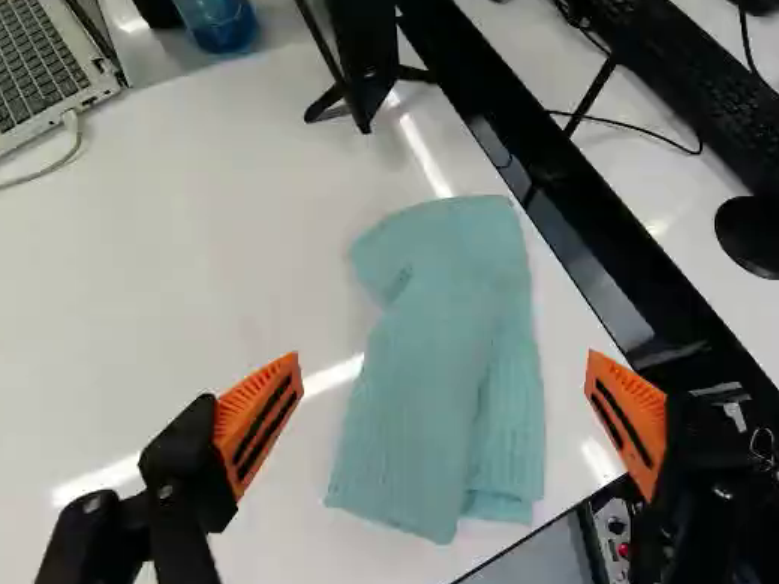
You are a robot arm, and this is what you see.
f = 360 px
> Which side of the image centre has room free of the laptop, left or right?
right
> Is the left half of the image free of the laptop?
no
